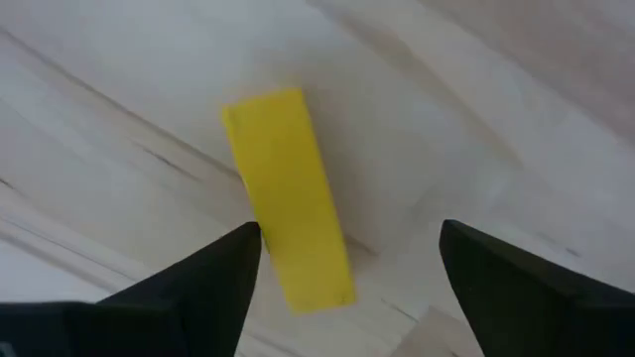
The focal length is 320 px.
[request] Depth to the yellow bar near [287, 198], please. Use millimetres.
[reply] 103
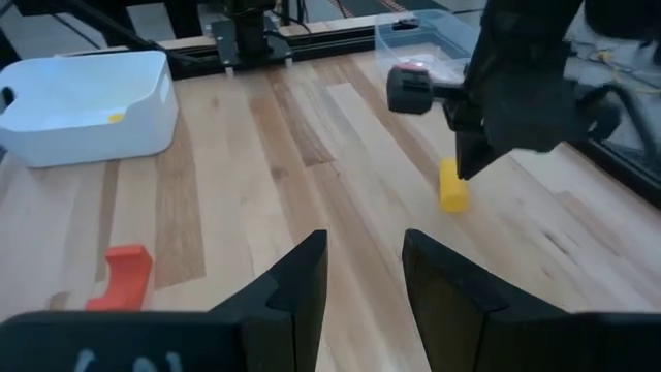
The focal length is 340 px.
[request] Depth to the yellow block near [451, 196], please. Use millimetres.
[reply] 359
